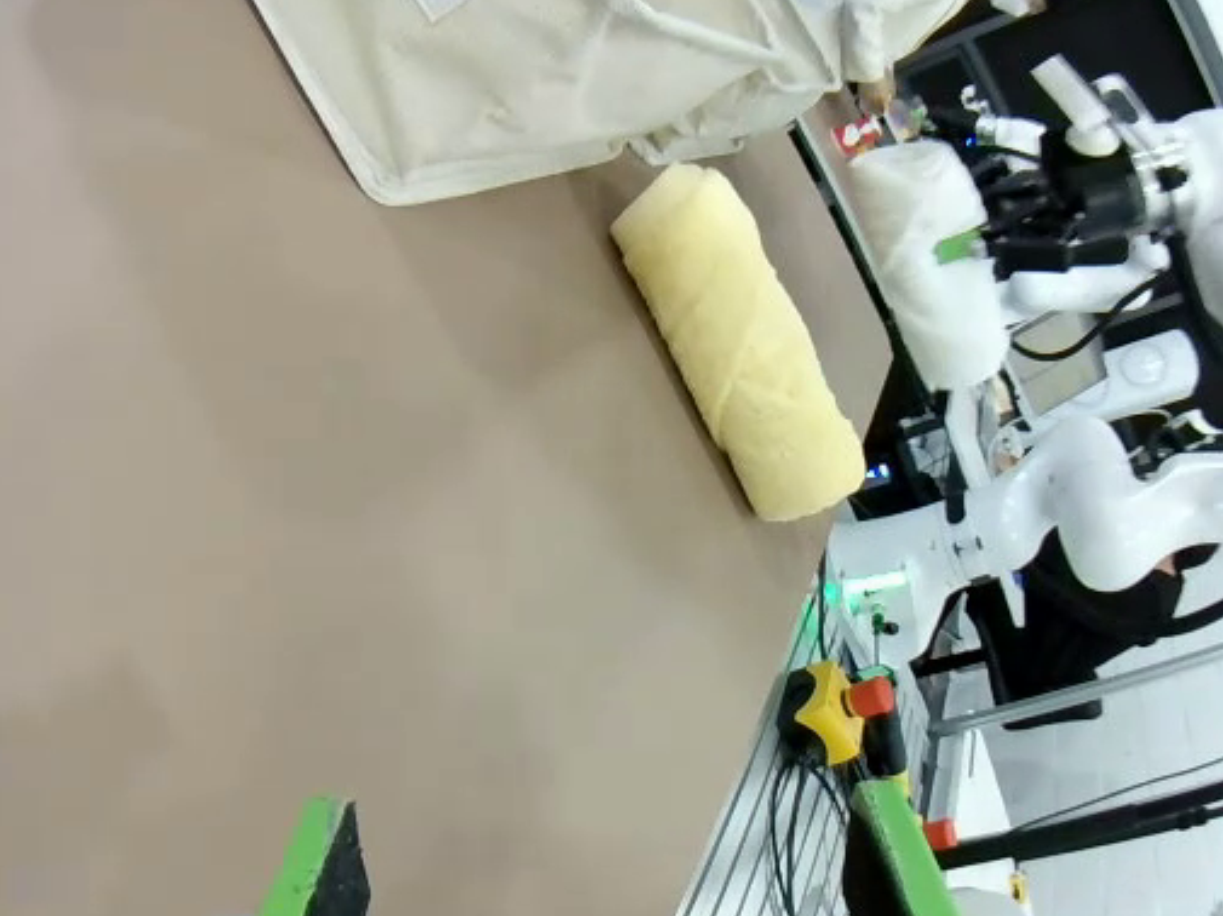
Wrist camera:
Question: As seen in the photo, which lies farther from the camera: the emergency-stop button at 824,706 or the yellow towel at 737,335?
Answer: emergency-stop button

